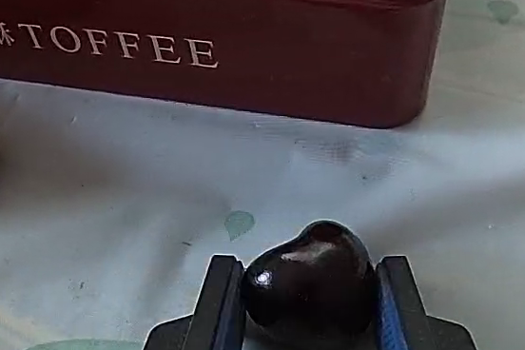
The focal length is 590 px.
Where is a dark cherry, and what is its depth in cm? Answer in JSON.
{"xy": [307, 286], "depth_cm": 11.1}
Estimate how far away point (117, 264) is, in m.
0.133
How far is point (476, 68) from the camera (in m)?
0.173
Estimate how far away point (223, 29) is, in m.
0.142
